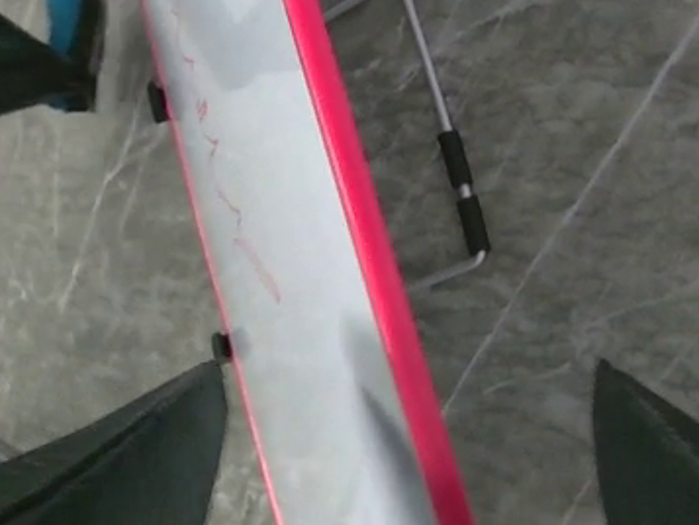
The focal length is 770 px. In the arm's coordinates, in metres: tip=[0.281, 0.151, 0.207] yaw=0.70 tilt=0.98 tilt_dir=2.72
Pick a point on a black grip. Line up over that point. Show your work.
Black grip: pixel (463, 192)
Spot straight below the gripper: (405, 381)
Gap right in the image: about -0.103 m, ignoring height (the point only appears right of the landing spot because of the viewpoint)
Gap up in the image: about 0.056 m
Image right, in the arm's axes = (cos(yaw), sin(yaw)) = (cos(0.70), sin(0.70)) = (0.765, 0.644)
Image up, in the arm's axes = (-sin(yaw), cos(yaw)) = (-0.644, 0.765)
Move = gap right * image right + gap up * image up = -0.103 * (0.765, 0.644) + 0.056 * (-0.644, 0.765) = (-0.115, -0.023) m
Target = tip + move = (0.281, 0.151) + (-0.115, -0.023) = (0.166, 0.128) m
Length of the move = sqrt((-0.115)^2 + (-0.023)^2) = 0.117 m
Lined up before the move (within 0.02 m)? 0.117 >= 0.02, so no
